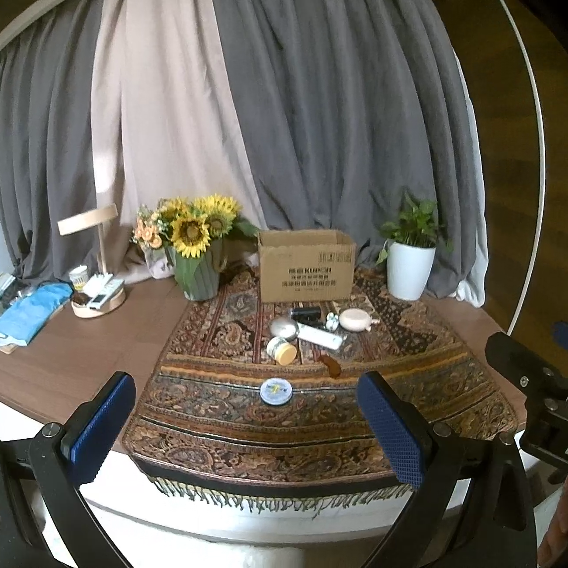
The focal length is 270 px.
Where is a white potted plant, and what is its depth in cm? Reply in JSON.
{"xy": [413, 237], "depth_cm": 56.8}
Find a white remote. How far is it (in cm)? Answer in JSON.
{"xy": [315, 336], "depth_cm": 50.9}
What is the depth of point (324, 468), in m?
0.276
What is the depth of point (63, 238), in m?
0.758
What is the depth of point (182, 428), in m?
0.346
